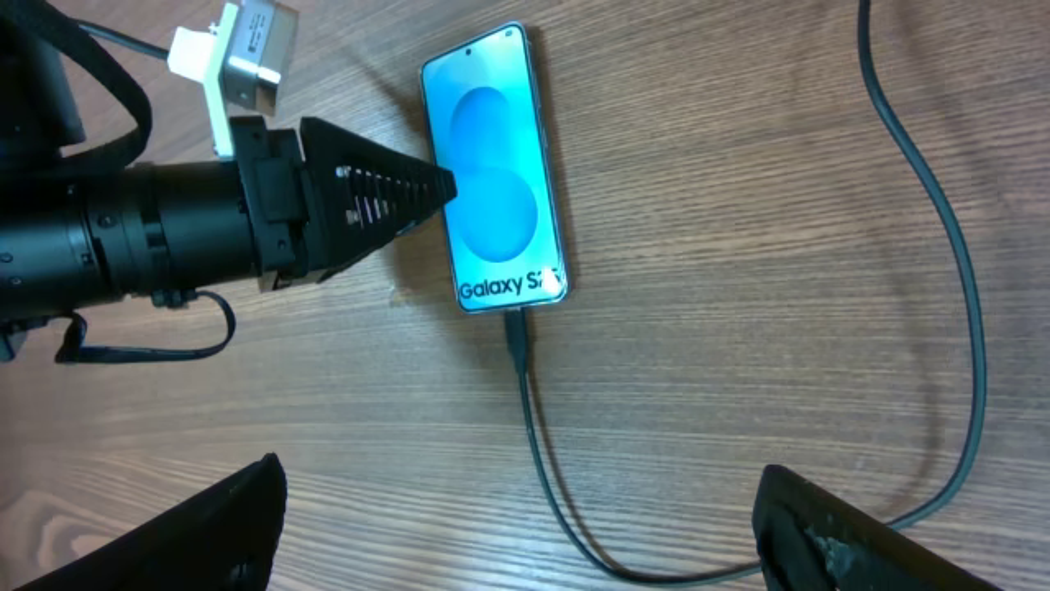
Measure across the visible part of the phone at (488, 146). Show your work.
True span ~ 14.5 cm
Edge pixels: (471, 39), (515, 305)
Span in the image = sqrt((515 - 471)**2 + (305 - 39)**2) = 270 px
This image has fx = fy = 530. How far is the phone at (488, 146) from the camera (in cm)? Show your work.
Distance = focal length * true span / span in the image = 530 * 14.5 / 270 = 28.5 cm
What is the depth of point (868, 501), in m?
0.229
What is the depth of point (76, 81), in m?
0.500
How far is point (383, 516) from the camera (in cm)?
36.6
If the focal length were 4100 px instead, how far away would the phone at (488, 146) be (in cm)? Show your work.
Distance = focal length * true span / span in the image = 4100 * 14.5 / 270 = 220.2 cm
